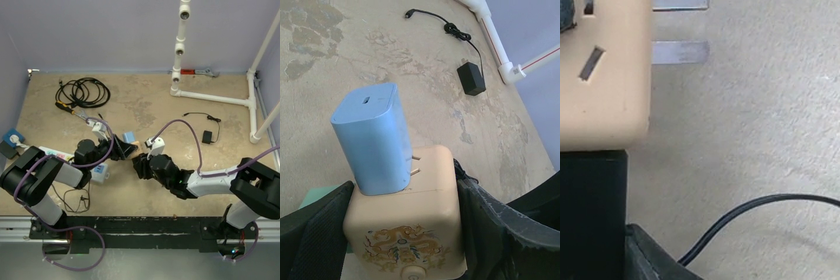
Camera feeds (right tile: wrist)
Q1. Is it the case that the spot at pixel (734, 4) lies farther from the camera than the spot at pixel (580, 102)?
A1. yes

Q2. From this vantage point, how far off is the spot at pixel (710, 99), in inches? Leave out the unit.
A2. 7.9

Q3. Where along the depth axis is the spot at pixel (826, 131), counting from the camera, in inches? Leave out the unit.
A3. 7.7

Q4. The spot at pixel (665, 112) vs the spot at pixel (626, 58): how much deeper into the scene is the first, in inches? Leave out the unit.
A4. 3.6

Q5. Estimate, in the real 3D scene, the distance from the spot at pixel (665, 112) to the spot at pixel (626, 58). Answer in inches. Leave out the unit.
A5. 3.7

Q6. What depth would a depth sensor at the camera report for the spot at pixel (720, 118), in inches? Leave out the unit.
A6. 7.8

